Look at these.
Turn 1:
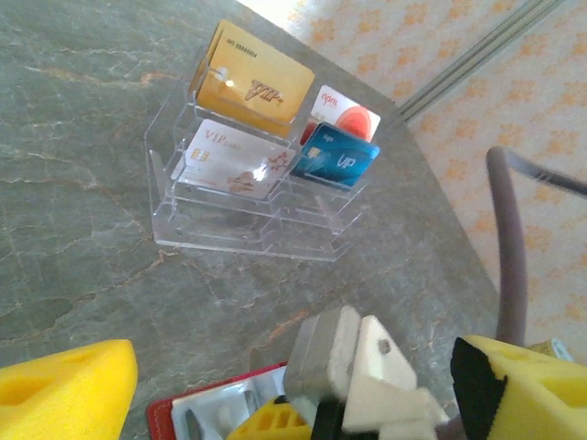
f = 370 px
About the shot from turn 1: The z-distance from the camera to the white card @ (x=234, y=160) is 275 mm.
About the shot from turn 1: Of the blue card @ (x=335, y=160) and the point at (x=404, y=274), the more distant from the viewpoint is the point at (x=404, y=274).
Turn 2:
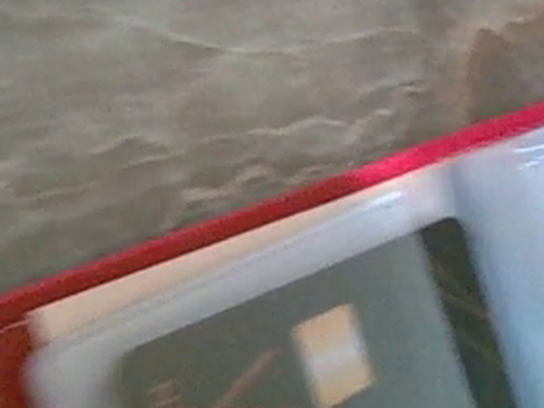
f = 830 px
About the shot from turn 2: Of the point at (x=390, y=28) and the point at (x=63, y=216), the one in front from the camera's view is the point at (x=63, y=216).
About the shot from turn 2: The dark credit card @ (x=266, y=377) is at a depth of 97 mm.
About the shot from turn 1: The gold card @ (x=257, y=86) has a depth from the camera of 273 mm.
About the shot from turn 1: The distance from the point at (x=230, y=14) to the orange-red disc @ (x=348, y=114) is 314 mm.
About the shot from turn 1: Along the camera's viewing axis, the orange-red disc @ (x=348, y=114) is 339 mm out.
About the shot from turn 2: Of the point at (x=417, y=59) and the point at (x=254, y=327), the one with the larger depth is the point at (x=417, y=59).
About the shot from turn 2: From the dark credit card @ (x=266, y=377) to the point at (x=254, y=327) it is 6 mm.
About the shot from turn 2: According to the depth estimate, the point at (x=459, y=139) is 126 mm from the camera.
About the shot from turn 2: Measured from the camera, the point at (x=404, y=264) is 109 mm away.
